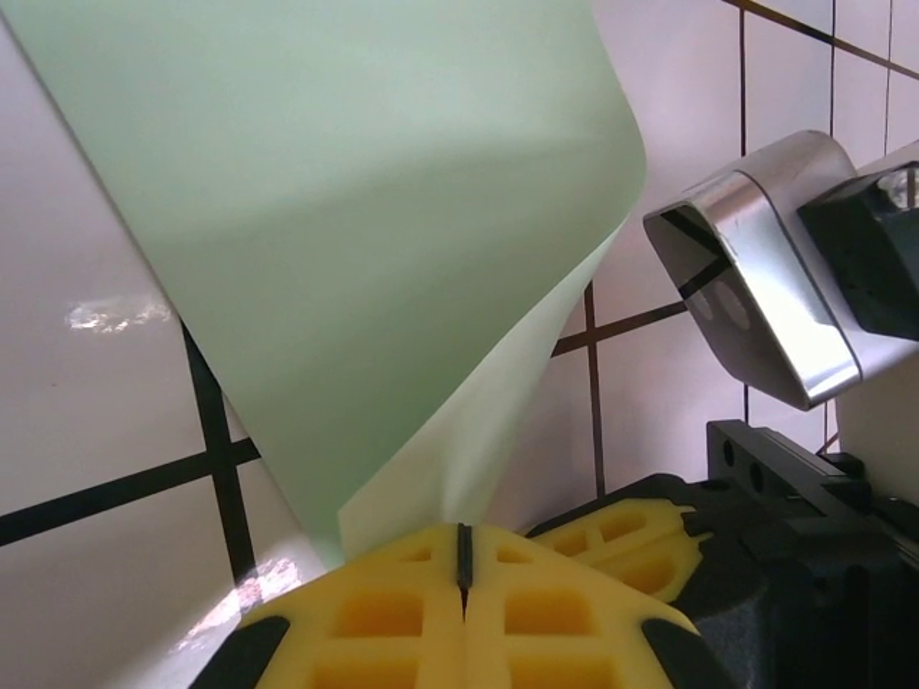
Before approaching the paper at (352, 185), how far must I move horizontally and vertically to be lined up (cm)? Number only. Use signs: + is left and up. [+2.1, +5.3]
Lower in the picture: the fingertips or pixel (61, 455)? the fingertips
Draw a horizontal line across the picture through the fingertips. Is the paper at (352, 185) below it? no
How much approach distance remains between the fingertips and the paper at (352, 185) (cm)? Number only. 3.7
